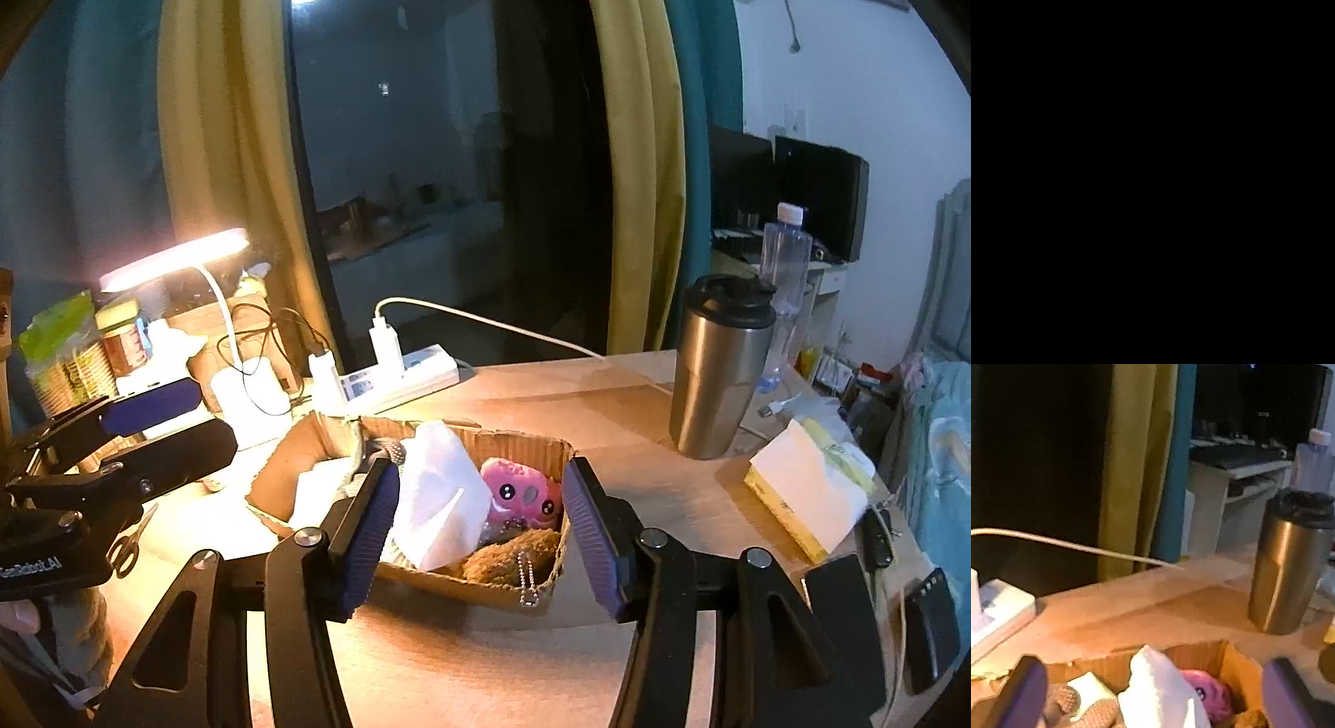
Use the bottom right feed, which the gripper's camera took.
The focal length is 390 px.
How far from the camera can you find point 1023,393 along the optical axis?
886 millimetres

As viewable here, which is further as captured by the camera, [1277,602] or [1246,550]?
[1246,550]

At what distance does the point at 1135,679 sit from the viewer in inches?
10.26

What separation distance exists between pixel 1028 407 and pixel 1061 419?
112mm

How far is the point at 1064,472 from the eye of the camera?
1038 millimetres

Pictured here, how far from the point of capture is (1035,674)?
0.11 m

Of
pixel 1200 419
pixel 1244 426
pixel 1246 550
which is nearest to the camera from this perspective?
pixel 1246 550

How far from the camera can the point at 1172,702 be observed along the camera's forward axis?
0.842ft

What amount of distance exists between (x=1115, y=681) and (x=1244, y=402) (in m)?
1.72

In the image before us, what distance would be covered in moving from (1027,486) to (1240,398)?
3.844ft

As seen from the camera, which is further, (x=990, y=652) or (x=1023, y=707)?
(x=990, y=652)

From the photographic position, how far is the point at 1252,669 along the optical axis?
1.038 feet

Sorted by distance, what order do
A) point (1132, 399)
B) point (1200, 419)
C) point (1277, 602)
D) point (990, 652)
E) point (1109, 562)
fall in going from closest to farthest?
point (990, 652), point (1277, 602), point (1132, 399), point (1109, 562), point (1200, 419)

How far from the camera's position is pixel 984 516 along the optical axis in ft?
2.88

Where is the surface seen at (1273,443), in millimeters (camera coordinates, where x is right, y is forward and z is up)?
(564, 1742, 486)

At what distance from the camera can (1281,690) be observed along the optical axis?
0.10 m

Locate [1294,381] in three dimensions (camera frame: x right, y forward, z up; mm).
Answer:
(646, 1604, 760)

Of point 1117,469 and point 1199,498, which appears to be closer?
point 1117,469

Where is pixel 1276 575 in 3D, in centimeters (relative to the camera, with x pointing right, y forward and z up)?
(14.1, 43.2, -3.3)

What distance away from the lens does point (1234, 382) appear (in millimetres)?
1635

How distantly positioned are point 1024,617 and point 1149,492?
68.7cm

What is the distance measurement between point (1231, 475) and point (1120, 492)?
1.326ft

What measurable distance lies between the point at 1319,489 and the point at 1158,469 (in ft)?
1.87
